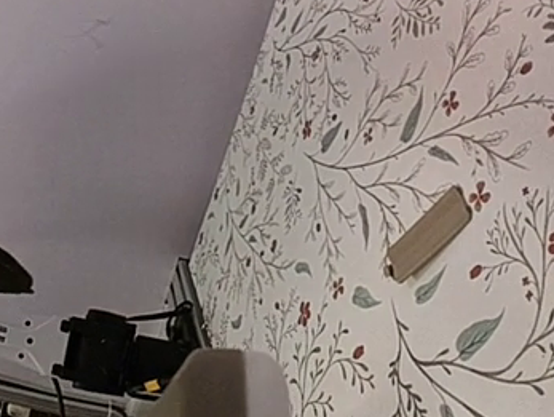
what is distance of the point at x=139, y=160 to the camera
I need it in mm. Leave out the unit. 725
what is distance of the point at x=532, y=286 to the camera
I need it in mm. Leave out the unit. 209
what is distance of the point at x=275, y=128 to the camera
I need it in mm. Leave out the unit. 547
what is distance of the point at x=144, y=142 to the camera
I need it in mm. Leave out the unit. 719
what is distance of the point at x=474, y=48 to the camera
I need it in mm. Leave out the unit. 275
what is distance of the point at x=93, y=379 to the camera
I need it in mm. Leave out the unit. 522
